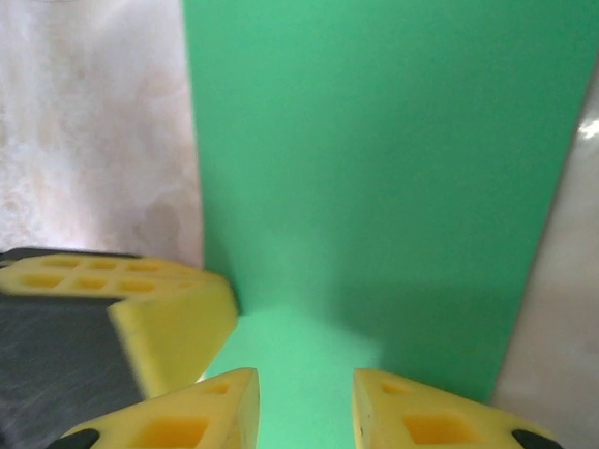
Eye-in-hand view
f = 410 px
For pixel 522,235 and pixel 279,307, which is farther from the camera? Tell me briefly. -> Pixel 279,307 lies farther out.
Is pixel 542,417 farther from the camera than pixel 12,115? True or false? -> False
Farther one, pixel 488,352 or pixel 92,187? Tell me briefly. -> pixel 92,187
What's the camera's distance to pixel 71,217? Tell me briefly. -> Pixel 71,217 sits about 21.1 cm away.
